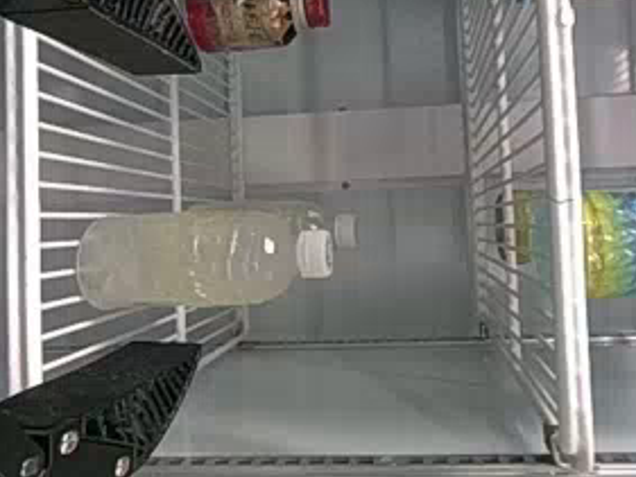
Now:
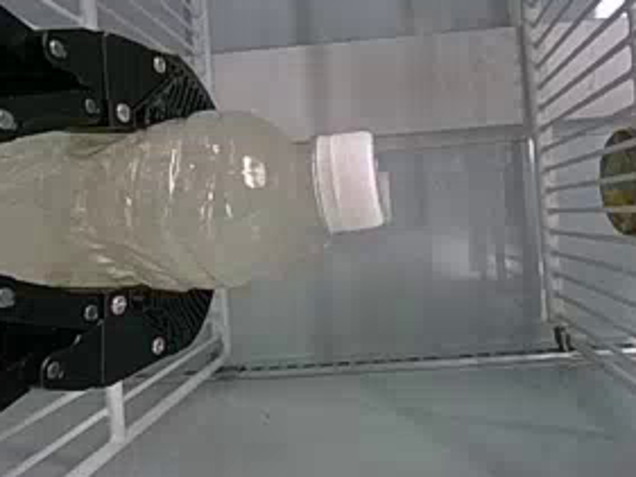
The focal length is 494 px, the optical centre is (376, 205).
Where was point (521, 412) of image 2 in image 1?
[436, 372]
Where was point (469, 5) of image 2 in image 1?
[431, 85]
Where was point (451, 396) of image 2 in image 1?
[396, 363]
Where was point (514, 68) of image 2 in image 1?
[459, 135]
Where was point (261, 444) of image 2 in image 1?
[269, 383]
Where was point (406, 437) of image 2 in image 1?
[359, 382]
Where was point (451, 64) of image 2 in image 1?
[414, 130]
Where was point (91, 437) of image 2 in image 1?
hidden
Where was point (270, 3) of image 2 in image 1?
[286, 78]
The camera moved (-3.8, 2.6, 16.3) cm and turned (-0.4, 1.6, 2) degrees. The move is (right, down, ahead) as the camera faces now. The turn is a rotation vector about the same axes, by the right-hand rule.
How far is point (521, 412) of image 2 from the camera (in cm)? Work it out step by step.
Match in image 1: (436, 372)
Lens distortion: small
Corrected for the turn = (436, 372) rotated by (0.4, -1.6, -2) degrees = (428, 366)
Parallax in x = 428 - 521 = -93 px
Pixels from centre = 428 - 376 = 52 px
Depth = (focal length * move right - pixels from centre * move ahead) / parallax = (494 * (-3.8) - 52 * 16.3) / (-93) = (-1877.2 - 847.6) / (-93) = -2724.8 / (-93) = 29.3 cm
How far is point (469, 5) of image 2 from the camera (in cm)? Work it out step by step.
Match in image 1: (431, 85)
Lens distortion: small
Corrected for the turn = (431, 85) rotated by (0.4, -1.6, -2) degrees = (413, 80)
Parallax in y = 80 - 5 = 75 px
Pixels from centre = 80 - 205 = -125 px
Depth = (focal length * move down - pixels from centre * move ahead) / parallax = (494 * 2.6 - (-125) * 16.3) / 75 = (1284.4 - (-2037.5)) / 75 = 3321.9 / 75 = 44.3 cm
